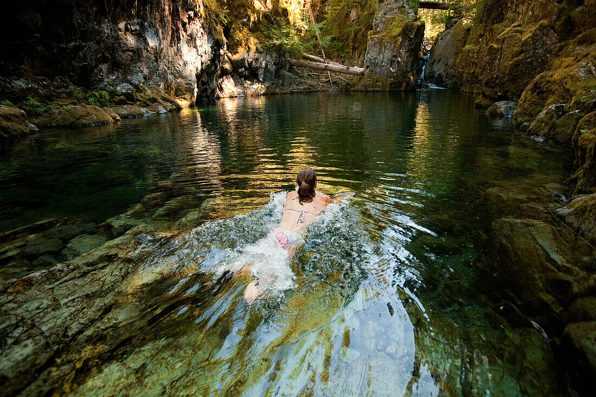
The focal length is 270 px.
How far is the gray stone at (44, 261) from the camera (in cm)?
322.5
